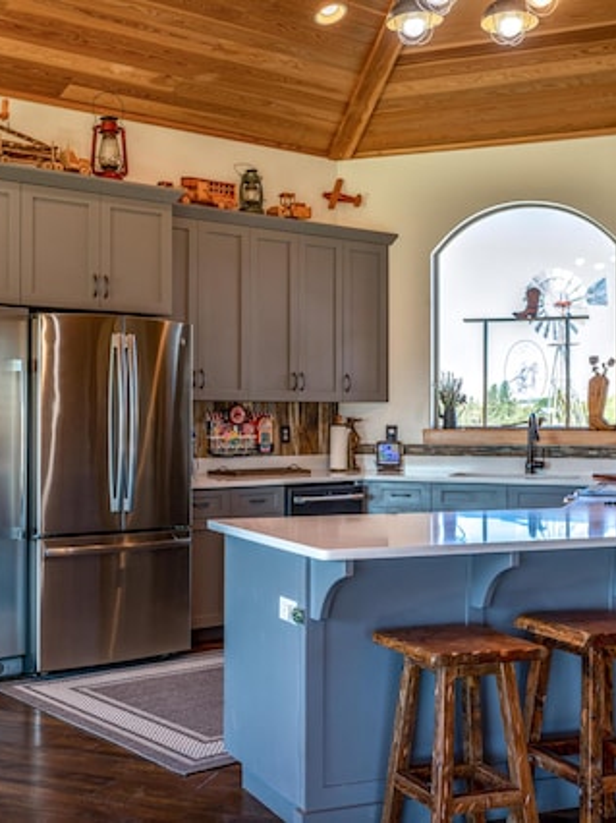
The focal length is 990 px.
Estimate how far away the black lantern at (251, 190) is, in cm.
614.5
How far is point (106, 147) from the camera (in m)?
5.49
